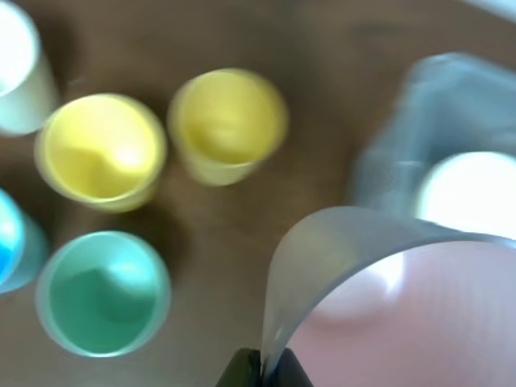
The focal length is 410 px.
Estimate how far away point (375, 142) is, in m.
0.407
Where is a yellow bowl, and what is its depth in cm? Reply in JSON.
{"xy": [99, 151], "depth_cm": 33.5}
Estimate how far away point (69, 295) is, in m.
0.286
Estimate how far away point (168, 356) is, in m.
0.336
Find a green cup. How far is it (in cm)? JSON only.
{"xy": [105, 280], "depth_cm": 33.4}
